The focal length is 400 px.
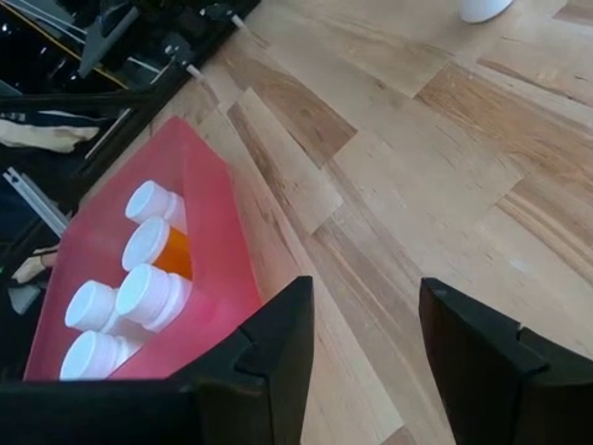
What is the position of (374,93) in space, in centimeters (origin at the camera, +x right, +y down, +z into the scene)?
(6.6, -10.8, 32.8)

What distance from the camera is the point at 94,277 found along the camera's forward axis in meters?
0.435

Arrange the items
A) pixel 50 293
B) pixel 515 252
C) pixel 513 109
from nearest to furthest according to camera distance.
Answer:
pixel 515 252 → pixel 513 109 → pixel 50 293

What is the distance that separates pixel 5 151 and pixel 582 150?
803 mm

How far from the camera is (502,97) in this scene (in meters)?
0.239

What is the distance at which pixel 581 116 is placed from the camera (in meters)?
0.198

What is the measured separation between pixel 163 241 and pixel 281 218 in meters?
0.091

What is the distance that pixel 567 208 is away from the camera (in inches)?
7.12

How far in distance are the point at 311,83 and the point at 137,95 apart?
1.388ft

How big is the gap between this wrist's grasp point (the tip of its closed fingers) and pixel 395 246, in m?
0.137

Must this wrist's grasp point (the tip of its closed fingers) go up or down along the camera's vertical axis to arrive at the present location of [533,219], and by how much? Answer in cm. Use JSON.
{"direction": "up", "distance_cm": 2.0}

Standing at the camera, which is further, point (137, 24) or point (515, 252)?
point (137, 24)

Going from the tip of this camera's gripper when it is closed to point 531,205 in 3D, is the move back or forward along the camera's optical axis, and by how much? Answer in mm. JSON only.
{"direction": "forward", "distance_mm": 86}

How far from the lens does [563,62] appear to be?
22.1 centimetres

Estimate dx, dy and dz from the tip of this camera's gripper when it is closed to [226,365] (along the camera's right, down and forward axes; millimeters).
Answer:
(-31, 4, -45)

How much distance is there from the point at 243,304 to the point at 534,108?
219 millimetres

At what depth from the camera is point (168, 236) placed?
11.69 inches

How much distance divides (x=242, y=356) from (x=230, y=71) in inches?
22.69

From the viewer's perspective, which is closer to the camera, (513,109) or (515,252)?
(515,252)

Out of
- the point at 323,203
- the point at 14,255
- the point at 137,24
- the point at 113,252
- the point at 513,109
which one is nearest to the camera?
the point at 513,109

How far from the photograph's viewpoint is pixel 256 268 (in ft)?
1.041

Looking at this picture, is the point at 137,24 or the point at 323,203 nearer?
the point at 323,203

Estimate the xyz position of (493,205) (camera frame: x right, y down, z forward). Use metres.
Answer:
(0.108, -0.009, 0.208)

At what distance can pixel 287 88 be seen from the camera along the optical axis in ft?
1.437

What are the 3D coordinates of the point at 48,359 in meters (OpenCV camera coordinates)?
(-0.198, 0.110, 0.337)

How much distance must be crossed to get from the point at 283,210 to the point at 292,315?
25.3 cm

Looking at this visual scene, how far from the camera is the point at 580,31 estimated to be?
0.734ft
